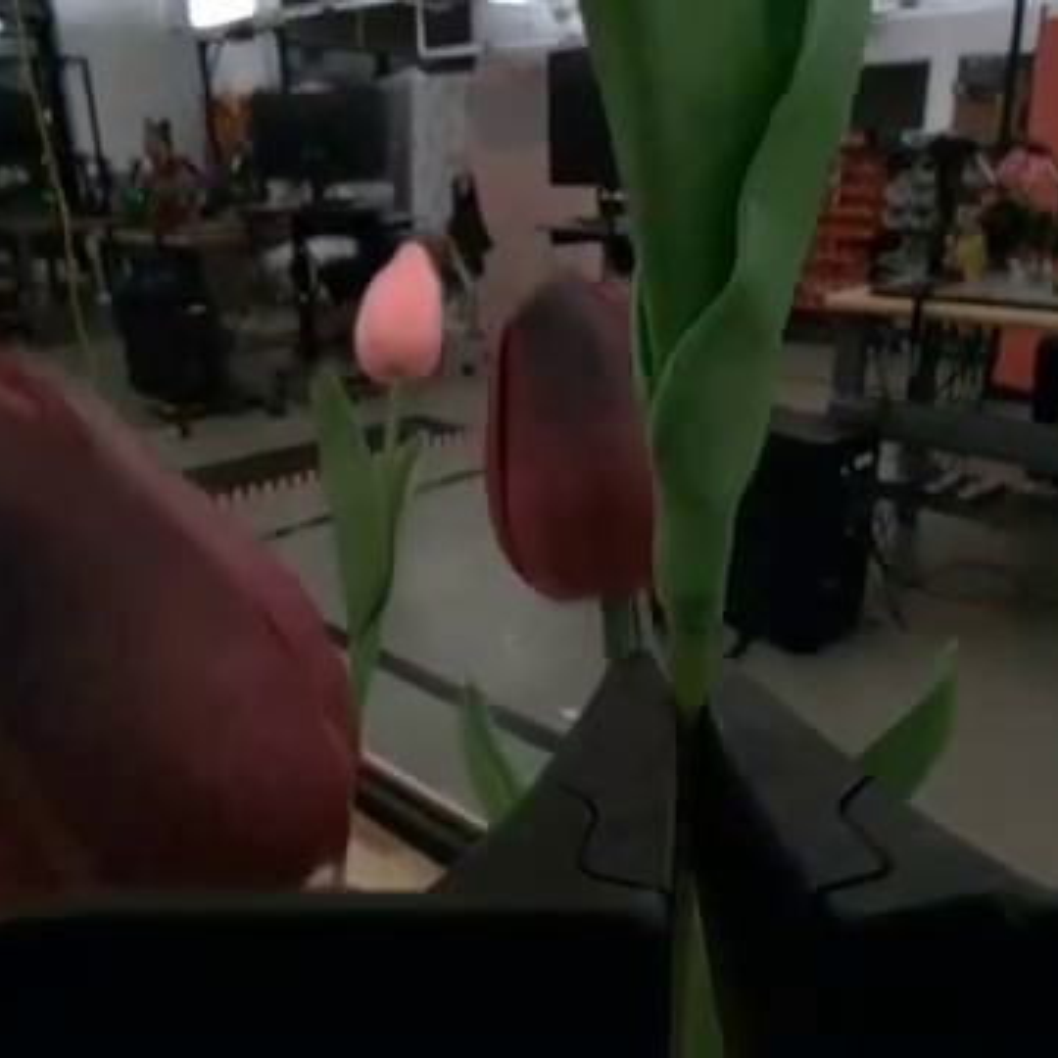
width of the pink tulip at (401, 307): 3 centimeters.
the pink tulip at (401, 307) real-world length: 5 centimeters.
